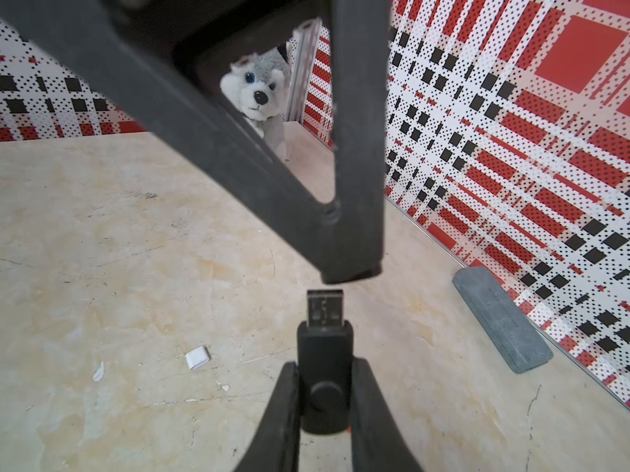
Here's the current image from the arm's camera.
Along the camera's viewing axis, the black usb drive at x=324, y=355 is nine centimetres out.
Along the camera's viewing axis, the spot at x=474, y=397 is thirty-four centimetres out.
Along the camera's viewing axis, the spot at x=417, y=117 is fifty-five centimetres out.
